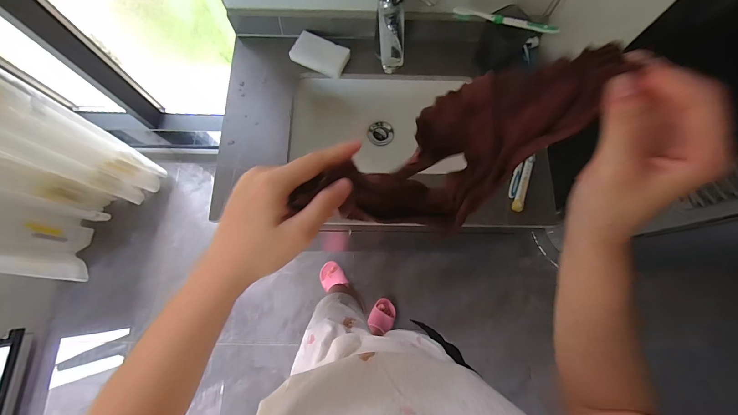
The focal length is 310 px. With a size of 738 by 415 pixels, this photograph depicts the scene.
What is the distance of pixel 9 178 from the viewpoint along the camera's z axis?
3.234ft

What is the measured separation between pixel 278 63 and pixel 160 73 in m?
0.99

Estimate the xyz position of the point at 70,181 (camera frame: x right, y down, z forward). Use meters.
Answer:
(-1.066, -0.092, 1.106)

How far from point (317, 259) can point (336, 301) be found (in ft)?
2.08

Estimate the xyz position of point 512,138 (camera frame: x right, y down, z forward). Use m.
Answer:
(0.113, -0.055, 0.243)

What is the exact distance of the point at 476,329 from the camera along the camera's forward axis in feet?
4.11

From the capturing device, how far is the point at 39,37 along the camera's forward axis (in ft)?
2.78

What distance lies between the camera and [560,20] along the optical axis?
0.56 metres

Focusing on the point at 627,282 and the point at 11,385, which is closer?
the point at 627,282

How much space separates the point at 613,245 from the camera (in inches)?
8.11

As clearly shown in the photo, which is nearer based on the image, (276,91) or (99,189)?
(276,91)

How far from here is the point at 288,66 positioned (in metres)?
0.60

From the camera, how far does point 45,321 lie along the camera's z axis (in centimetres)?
119.1

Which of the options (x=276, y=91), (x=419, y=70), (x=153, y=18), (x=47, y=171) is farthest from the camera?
(x=153, y=18)

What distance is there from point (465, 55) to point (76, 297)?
5.367ft

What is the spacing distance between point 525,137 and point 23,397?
1.84 metres

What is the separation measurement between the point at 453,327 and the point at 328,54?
1123mm

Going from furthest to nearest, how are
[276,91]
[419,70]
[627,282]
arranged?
[419,70] → [276,91] → [627,282]

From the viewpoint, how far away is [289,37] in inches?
24.10

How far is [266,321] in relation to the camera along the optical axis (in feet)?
4.08

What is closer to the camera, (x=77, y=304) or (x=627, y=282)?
(x=627, y=282)

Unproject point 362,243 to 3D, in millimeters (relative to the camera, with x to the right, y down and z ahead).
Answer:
(-28, 163, 1417)

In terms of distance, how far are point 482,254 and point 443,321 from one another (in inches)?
12.64
